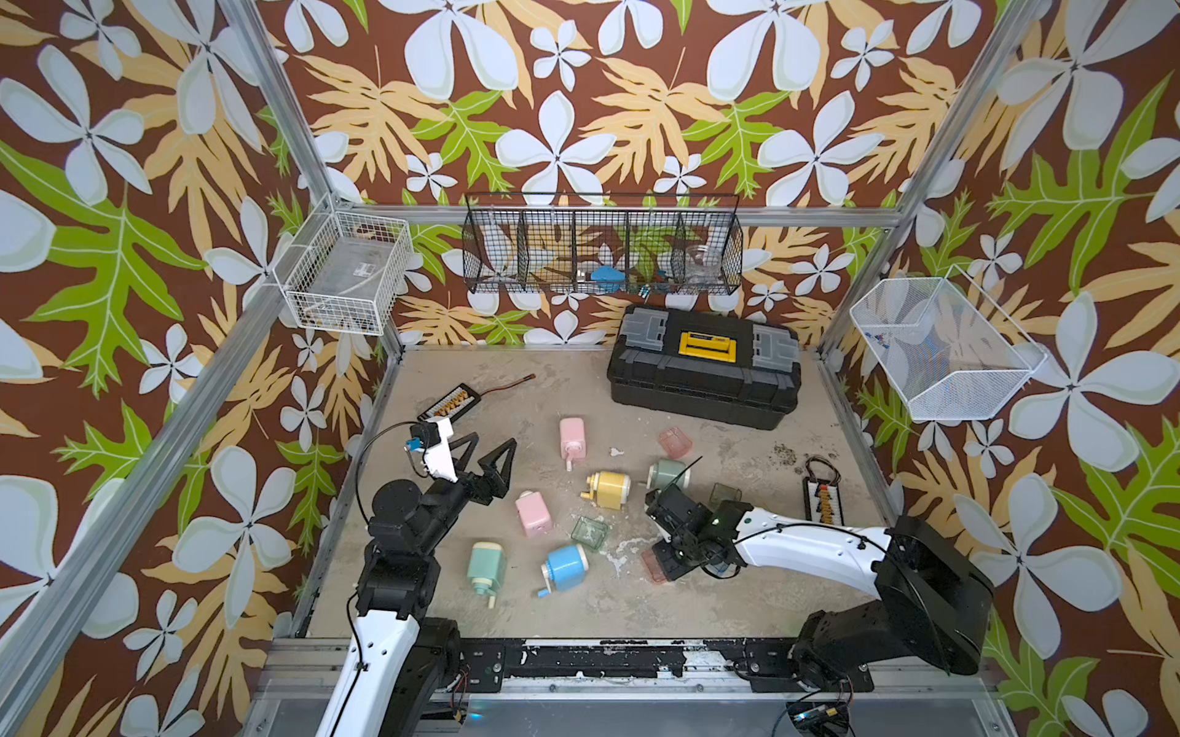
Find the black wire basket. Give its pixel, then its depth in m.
(634, 245), 0.992 m
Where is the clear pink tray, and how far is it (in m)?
(676, 444), 1.035 m
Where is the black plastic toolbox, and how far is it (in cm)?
(727, 368), 95.4 cm
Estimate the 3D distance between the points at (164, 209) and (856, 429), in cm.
136.9
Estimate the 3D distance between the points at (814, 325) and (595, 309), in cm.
59.1
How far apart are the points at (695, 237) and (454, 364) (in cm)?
68.9
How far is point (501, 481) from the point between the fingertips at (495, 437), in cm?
9.0
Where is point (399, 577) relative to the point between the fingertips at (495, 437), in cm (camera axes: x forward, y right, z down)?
-16.7, -8.4, 15.5
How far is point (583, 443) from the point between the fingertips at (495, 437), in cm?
28.3
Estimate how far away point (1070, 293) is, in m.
0.62
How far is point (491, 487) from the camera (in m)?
0.65
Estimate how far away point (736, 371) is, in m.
0.94
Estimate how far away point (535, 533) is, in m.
0.86
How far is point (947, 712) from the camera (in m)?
0.72
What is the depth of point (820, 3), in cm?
69.3
